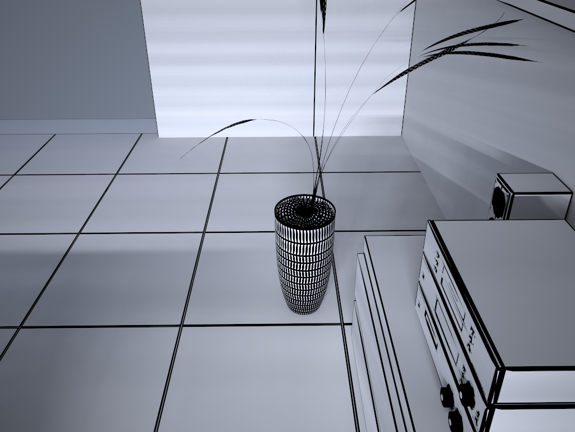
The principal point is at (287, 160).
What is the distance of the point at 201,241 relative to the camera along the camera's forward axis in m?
2.33

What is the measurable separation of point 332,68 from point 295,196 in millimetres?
1554

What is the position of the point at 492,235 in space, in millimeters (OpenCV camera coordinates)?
(464, 168, 1120)

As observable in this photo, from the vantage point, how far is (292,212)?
5.76 ft

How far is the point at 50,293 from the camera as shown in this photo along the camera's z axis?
2.01m

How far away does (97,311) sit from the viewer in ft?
6.31

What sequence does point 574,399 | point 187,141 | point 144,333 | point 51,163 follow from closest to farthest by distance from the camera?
point 574,399, point 144,333, point 51,163, point 187,141

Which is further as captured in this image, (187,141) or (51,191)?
(187,141)

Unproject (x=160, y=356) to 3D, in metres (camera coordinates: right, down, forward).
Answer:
(-0.44, 0.68, 1.73)

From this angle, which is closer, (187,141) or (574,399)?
(574,399)

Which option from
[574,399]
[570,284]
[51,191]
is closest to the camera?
[574,399]

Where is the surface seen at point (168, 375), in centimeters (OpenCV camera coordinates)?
(-40, 72, 165)

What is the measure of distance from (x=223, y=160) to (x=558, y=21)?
234cm

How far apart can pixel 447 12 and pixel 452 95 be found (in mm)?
423

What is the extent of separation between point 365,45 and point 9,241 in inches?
88.9

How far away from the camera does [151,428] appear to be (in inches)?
58.4

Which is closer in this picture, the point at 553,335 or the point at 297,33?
the point at 553,335

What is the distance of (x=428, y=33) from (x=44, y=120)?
2792 mm

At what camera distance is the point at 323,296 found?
1.86 metres

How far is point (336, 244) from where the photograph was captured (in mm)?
2298

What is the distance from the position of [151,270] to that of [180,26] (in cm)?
160

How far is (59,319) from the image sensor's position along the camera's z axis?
1883 mm

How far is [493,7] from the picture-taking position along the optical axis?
190 cm
